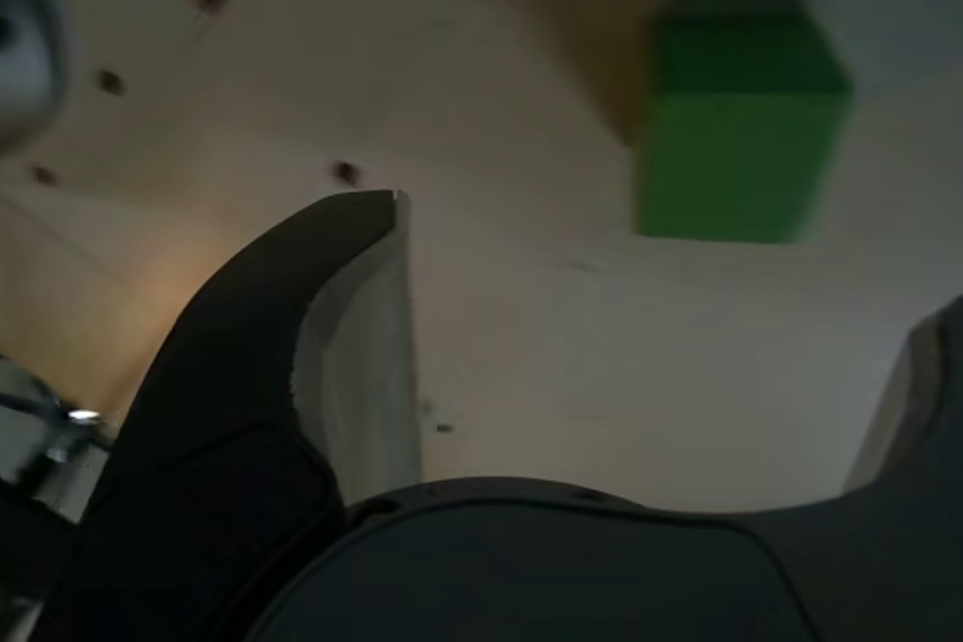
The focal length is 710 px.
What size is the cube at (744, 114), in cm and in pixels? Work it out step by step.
True span ≈ 5.5 cm
Opposite edges: (739, 239), (749, 17)
Span in pixels = √((749 − 739)² + (239 − 17)²) = 222 px
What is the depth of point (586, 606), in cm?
5.3
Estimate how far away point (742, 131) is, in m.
0.152
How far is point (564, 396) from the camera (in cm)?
28.1
